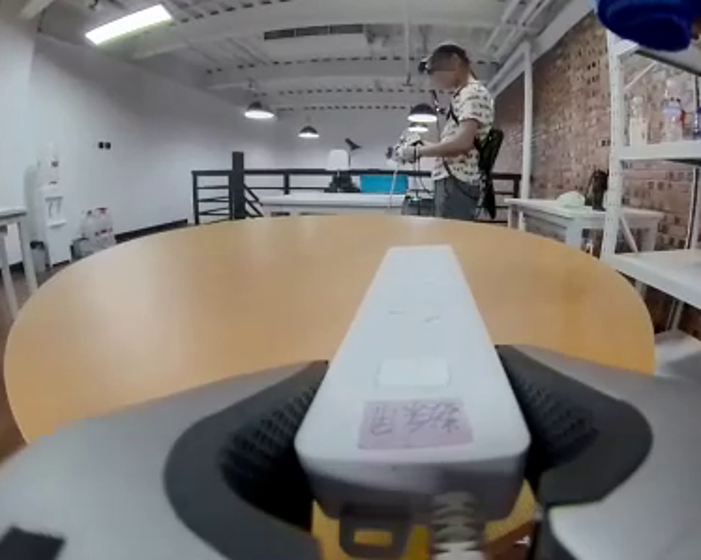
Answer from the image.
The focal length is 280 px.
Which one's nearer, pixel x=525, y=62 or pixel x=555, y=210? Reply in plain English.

In this photo, of pixel x=525, y=62 and pixel x=555, y=210, the one closer to the camera is pixel x=555, y=210.

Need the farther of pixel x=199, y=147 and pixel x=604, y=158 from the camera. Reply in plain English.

Given pixel x=199, y=147 and pixel x=604, y=158, the farther one from the lens is pixel x=199, y=147.

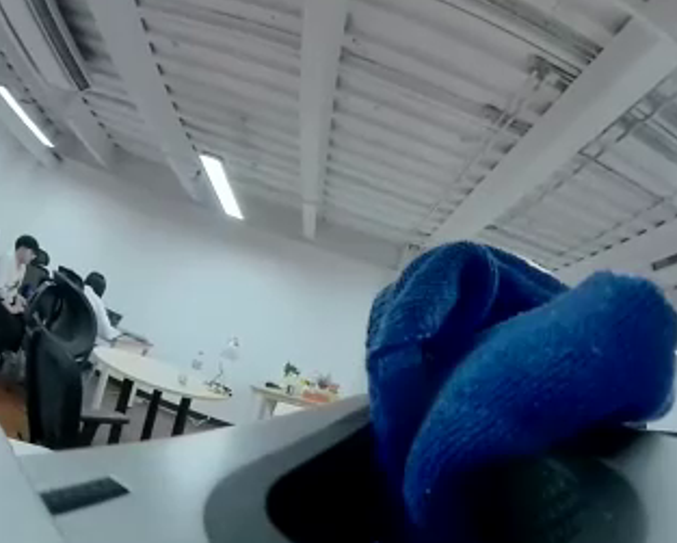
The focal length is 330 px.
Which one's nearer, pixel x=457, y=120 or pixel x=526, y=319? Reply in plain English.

In this photo, of pixel x=457, y=120 and pixel x=526, y=319, the one closer to the camera is pixel x=526, y=319.

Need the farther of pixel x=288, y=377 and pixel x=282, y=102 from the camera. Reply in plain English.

Given pixel x=288, y=377 and pixel x=282, y=102, the farther one from the lens is pixel x=288, y=377.

